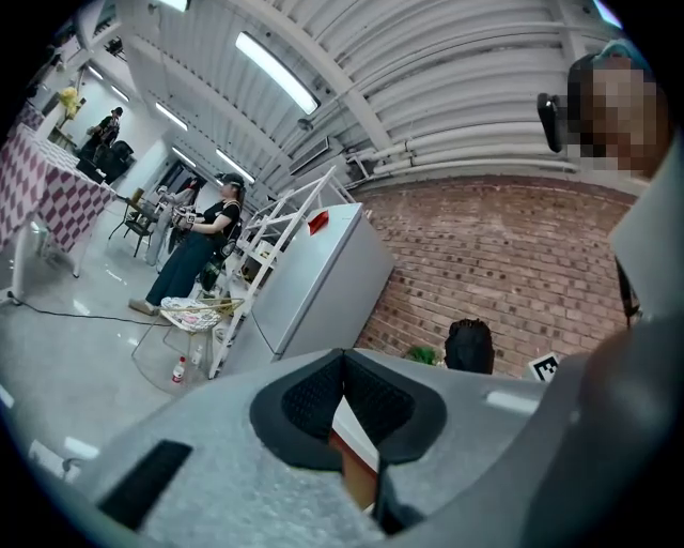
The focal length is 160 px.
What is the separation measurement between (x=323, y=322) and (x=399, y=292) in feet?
1.919

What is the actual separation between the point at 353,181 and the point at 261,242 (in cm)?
150.8

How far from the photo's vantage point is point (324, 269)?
720mm

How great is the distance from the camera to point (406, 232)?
4.277 ft

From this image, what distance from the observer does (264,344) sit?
2.303ft

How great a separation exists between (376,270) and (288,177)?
11.631 ft

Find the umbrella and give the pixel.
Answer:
(468, 344)

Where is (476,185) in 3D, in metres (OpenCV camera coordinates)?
(1.162, -0.749, 1.056)

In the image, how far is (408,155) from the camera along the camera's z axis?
134.0 centimetres

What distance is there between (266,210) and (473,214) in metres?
3.208

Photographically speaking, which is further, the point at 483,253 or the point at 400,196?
the point at 400,196

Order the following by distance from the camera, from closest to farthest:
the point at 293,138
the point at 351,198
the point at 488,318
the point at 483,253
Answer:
the point at 488,318 < the point at 483,253 < the point at 351,198 < the point at 293,138

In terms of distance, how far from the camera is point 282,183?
371.6cm

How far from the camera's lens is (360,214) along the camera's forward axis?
0.806 meters

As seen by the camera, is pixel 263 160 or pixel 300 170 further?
pixel 263 160

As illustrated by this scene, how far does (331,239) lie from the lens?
78.3 cm

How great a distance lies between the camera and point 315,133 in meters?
1.940

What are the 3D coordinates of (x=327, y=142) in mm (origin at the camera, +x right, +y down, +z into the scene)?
(-180, -1646, 1729)
